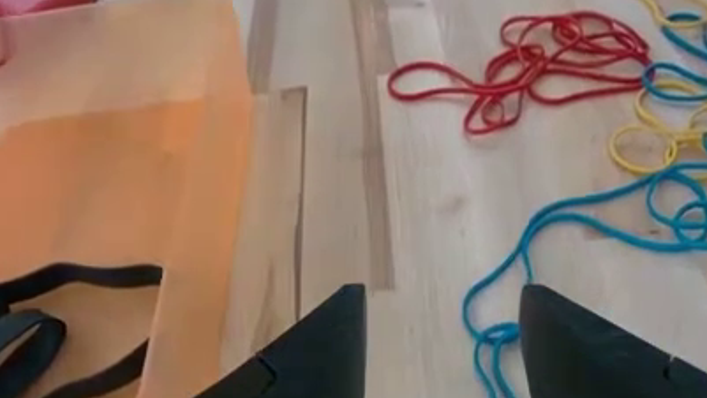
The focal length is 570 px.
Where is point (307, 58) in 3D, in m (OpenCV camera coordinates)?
(-0.029, -0.091, 0.376)

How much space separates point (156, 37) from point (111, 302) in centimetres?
15.7

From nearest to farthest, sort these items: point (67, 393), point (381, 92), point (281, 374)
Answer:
point (281, 374), point (67, 393), point (381, 92)

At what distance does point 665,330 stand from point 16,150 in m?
0.368

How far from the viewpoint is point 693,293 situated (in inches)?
8.77

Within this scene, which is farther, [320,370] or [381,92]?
[381,92]

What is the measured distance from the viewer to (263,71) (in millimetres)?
376

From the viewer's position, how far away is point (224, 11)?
314 mm

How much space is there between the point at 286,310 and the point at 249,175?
0.091m

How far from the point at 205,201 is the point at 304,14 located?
211mm

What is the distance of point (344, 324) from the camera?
8.6 centimetres

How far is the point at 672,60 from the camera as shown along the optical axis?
0.317 m

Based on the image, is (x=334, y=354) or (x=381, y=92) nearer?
(x=334, y=354)

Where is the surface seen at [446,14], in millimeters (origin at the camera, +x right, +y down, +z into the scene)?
(63, -124, 383)

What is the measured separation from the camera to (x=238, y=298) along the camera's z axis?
263 mm

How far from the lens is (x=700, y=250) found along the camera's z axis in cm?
23.4

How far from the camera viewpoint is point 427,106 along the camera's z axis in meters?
0.327
